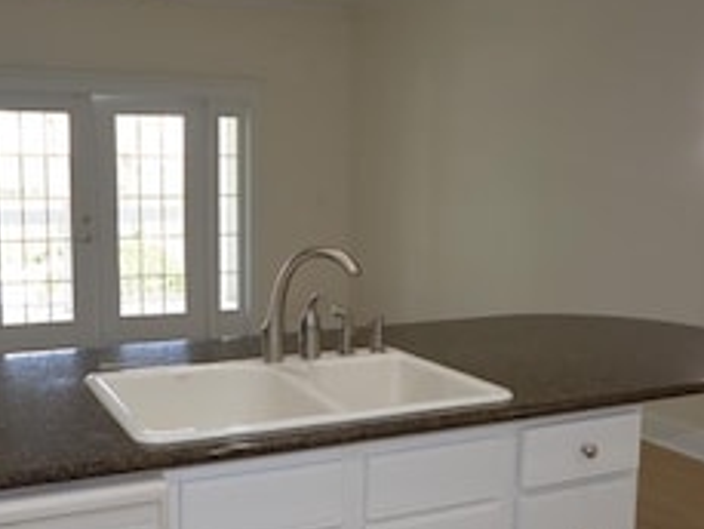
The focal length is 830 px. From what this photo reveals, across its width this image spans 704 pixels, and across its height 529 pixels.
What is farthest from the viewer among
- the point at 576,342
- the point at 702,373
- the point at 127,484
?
the point at 576,342

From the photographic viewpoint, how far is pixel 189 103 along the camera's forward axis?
5.89m

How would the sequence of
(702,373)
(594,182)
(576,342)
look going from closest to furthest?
(702,373)
(576,342)
(594,182)

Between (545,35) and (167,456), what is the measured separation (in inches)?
156

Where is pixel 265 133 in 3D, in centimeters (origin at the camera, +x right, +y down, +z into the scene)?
(-67, -98, 618)

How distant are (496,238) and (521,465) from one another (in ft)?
11.3

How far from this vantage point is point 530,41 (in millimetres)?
4868

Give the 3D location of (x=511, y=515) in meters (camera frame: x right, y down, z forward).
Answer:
(0.34, 0.54, 1.82)

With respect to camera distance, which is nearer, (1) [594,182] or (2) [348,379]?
(2) [348,379]

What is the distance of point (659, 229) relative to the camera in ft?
13.7

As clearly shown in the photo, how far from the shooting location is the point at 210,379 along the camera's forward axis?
6.55 ft

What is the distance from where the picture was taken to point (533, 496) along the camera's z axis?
1.83 metres

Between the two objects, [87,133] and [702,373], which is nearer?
[702,373]

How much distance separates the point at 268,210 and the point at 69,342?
1.76 m

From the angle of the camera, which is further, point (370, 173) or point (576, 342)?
point (370, 173)

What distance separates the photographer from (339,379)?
2062 mm

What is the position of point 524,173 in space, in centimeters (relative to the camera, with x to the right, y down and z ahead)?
(98, -53, 496)

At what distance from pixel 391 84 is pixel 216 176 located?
1440 mm

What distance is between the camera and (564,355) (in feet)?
7.28

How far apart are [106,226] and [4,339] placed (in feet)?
3.39

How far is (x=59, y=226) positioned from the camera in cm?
556

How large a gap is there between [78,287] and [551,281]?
10.4 ft

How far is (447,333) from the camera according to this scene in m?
2.49
